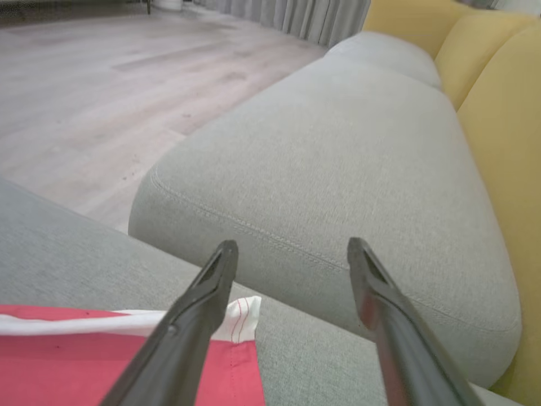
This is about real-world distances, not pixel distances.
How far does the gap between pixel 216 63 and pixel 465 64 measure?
1389mm

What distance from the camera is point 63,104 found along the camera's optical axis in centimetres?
112.9

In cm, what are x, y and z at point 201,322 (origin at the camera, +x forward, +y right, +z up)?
(7.0, -1.8, -3.1)

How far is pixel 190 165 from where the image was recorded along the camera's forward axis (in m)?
0.393

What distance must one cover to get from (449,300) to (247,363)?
257 millimetres

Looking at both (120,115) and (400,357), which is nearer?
(400,357)

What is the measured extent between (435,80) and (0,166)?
5.366 ft

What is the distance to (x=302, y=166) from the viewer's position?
0.409 meters

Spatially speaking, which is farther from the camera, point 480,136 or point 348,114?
point 480,136

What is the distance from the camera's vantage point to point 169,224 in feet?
1.212

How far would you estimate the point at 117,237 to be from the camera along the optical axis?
10.40 inches

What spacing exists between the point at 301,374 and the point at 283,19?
354.0 cm

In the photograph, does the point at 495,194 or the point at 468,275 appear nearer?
the point at 468,275

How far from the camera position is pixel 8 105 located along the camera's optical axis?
3.464 feet

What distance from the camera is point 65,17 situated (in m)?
1.970

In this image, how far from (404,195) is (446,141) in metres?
0.329

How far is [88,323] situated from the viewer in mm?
164

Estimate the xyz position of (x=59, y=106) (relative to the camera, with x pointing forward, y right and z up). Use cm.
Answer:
(111.0, -79.7, 36.4)

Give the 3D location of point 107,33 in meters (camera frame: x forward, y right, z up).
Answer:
(1.876, -1.030, 1.073)

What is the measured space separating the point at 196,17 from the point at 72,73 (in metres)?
1.810

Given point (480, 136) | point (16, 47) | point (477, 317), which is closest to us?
point (477, 317)

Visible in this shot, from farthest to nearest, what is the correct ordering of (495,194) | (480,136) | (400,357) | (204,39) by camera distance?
(204,39)
(480,136)
(495,194)
(400,357)

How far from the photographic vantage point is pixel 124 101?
1.235 m
